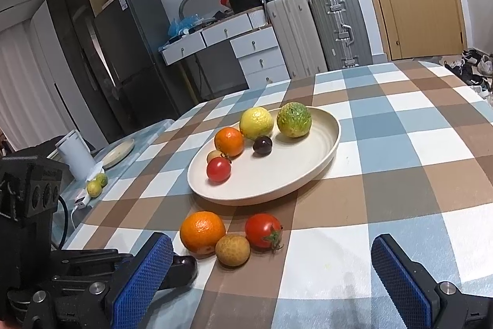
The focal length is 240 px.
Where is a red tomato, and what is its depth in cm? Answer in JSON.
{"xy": [264, 230], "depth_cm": 18.5}
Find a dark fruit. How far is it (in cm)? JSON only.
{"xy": [261, 147], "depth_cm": 30.7}
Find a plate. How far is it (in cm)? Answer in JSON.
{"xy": [257, 179], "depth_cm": 28.0}
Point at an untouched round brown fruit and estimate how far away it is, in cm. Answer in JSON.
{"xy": [233, 248], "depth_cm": 18.0}
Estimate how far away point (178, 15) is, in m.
1.997
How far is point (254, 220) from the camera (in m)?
0.195
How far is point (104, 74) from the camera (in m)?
2.062
